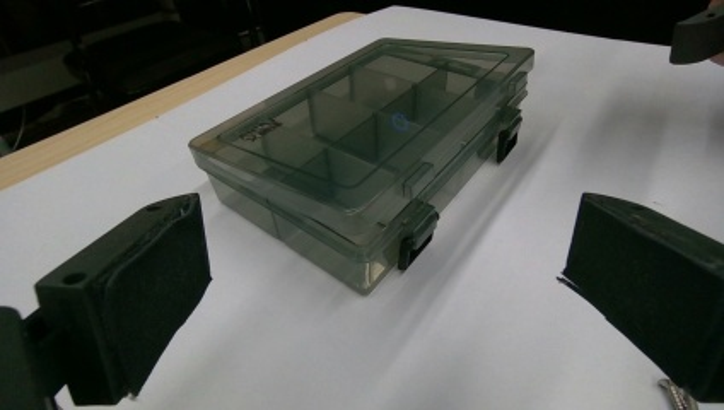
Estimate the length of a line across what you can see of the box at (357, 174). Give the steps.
Physical size ≈ 20.5 cm
Opposite edges: (260, 227), (525, 83)
Size in pixels = √((525 - 260)² + (227 - 83)²) = 302 px
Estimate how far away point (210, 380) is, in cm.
16.4
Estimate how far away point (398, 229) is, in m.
0.18
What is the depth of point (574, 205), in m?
0.23
